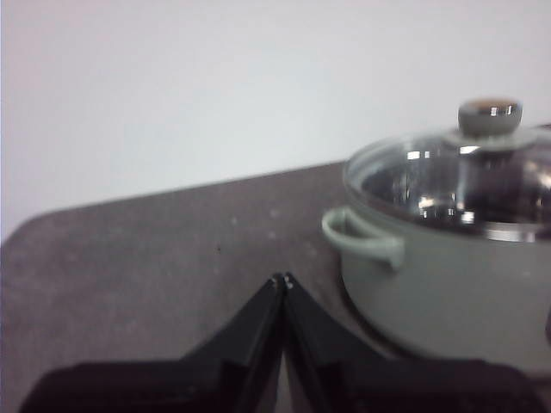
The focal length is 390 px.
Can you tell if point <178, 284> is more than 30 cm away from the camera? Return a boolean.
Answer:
True
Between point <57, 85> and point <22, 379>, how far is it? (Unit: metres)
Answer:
roughly 0.507 m
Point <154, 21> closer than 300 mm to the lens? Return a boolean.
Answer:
False
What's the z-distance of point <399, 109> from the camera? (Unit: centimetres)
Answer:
That's 84.0 cm.
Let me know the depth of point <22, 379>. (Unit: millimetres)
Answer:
Close to 363 mm.
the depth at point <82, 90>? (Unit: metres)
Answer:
The depth is 0.689 m.
